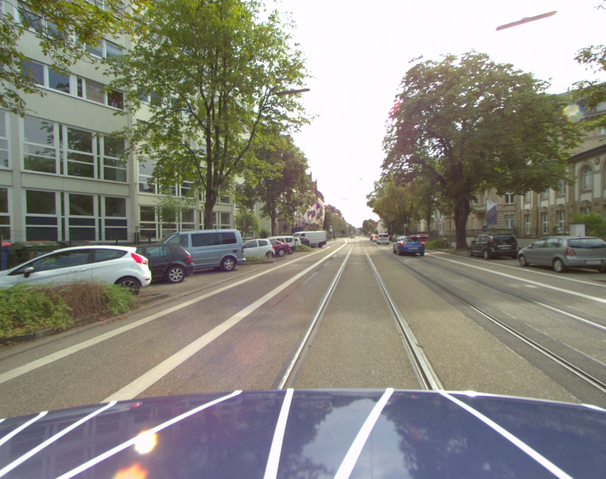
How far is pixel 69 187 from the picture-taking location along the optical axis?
52.0 feet

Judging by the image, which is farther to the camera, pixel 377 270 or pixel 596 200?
pixel 596 200

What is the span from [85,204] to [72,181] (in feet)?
16.0

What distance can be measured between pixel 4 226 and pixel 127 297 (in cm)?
1648

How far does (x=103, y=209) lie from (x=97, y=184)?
145 cm

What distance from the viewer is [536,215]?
32.8 meters

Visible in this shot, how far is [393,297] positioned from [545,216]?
33.2 m

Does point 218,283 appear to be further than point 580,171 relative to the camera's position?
No

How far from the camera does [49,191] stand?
15.1 m

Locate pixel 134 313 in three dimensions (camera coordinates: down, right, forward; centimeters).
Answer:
(161, -367, 623)

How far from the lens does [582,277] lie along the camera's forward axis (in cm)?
1147

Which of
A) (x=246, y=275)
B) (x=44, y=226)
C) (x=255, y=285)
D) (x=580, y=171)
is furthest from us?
(x=580, y=171)

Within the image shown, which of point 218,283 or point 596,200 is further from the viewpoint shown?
point 596,200

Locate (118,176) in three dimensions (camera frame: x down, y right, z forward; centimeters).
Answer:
(-395, -1169, 1810)

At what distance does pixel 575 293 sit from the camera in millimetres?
8430

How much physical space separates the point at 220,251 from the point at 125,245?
891 cm

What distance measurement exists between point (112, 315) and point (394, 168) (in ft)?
89.1

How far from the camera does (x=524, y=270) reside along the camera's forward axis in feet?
46.9

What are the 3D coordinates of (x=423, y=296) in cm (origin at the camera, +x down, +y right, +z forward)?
(150, 315, 790)

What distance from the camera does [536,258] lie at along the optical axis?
13594 mm

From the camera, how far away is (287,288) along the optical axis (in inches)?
369

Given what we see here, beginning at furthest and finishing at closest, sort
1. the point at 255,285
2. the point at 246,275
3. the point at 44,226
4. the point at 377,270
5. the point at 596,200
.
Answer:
the point at 596,200 → the point at 44,226 → the point at 377,270 → the point at 246,275 → the point at 255,285

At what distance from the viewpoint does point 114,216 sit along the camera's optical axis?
18.7 metres
